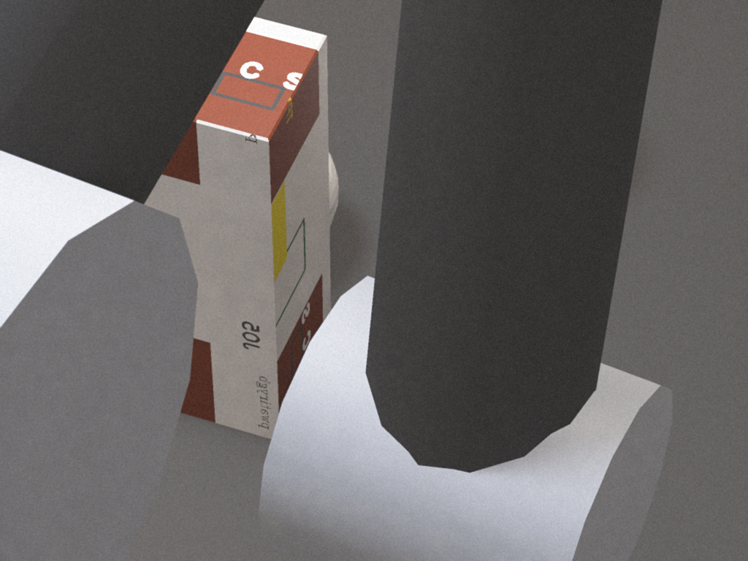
> Estimate the camera's range to the spot at (716, 229).
[A] 47.5 inches
[B] 11.3 inches
[C] 23.2 inches
A
> Estimate the camera's range to the spot at (274, 215).
[A] 87.6 inches
[B] 18.8 inches
[C] 40.6 inches
[D] 8.7 inches
C
> Estimate the camera's range to the spot at (285, 557).
[A] 43.0 inches
[B] 164.6 inches
[C] 84.1 inches
A
> Estimate the camera's range to the spot at (204, 299).
[A] 65.3 inches
[B] 27.6 inches
[C] 42.5 inches
C
